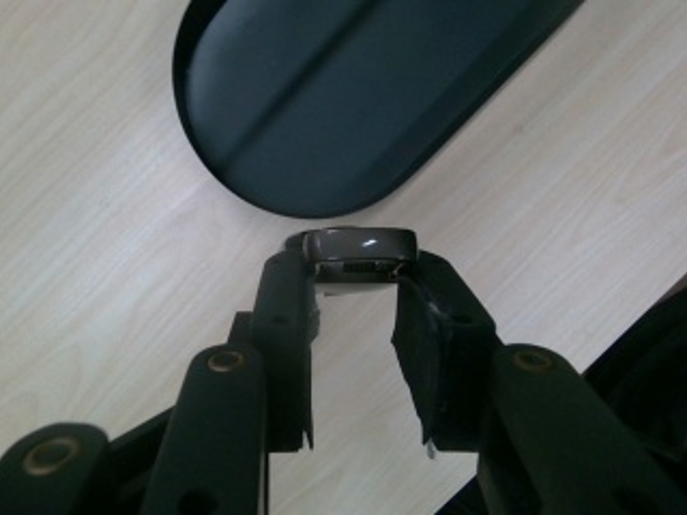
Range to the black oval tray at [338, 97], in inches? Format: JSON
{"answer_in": 11.1}
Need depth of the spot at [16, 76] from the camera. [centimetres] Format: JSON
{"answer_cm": 25.8}
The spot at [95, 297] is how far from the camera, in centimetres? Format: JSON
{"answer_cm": 27.8}
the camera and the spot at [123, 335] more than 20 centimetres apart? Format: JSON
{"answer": true}
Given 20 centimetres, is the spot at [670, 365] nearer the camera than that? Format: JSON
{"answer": false}
